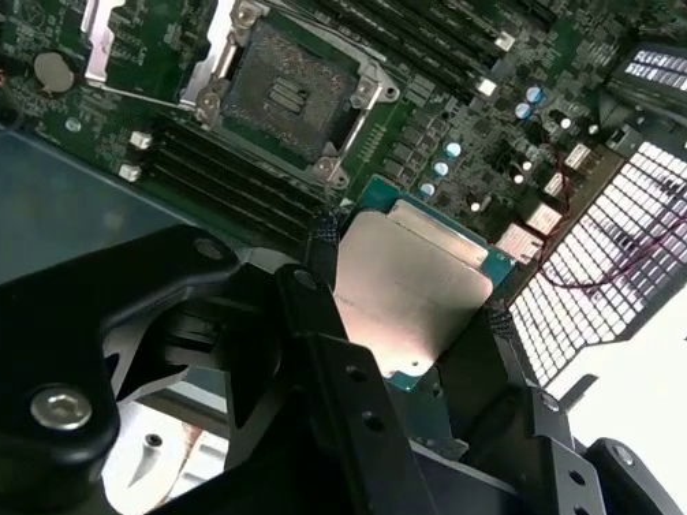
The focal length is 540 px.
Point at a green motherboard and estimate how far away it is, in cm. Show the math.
Position in the image: (254, 115)
Endpoints: (30, 127), (596, 127)
Size in pixels = 596 - 30 = 566 px
Actual size ≈ 31.5 cm
Distance = focal length · actual size / size in pixels = 540 · 31.5 / 566 = 30.1 cm
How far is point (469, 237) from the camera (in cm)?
14.0
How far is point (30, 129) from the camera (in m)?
0.304
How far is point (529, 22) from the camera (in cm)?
27.1
